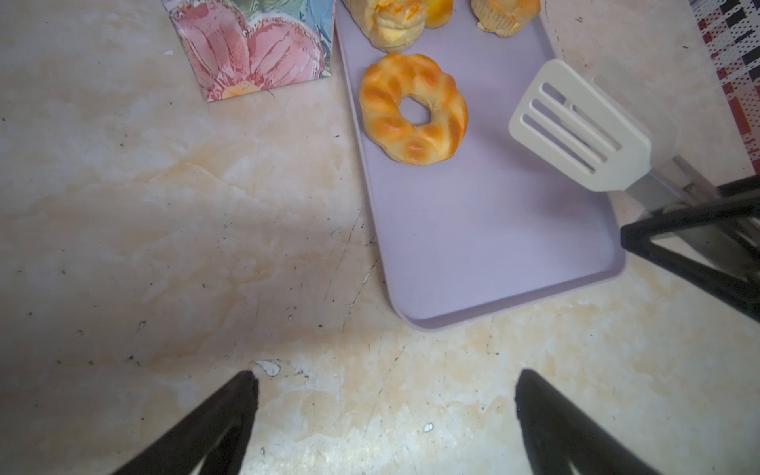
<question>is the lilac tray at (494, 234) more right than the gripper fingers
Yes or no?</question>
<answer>Yes.</answer>
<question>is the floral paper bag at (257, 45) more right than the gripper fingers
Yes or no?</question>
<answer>No.</answer>
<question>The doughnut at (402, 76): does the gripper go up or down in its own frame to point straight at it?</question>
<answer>Up.</answer>
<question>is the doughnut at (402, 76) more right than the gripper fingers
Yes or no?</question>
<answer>Yes.</answer>
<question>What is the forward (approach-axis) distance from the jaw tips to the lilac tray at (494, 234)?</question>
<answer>16.7cm.</answer>
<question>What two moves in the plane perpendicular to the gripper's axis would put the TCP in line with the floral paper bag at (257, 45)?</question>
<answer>Left 9.1cm, then up 11.6cm.</answer>
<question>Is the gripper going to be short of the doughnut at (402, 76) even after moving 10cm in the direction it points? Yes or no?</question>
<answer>Yes.</answer>
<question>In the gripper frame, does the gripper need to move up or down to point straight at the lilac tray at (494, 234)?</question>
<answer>Down.</answer>
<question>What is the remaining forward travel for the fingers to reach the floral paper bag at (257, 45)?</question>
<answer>17.3cm.</answer>
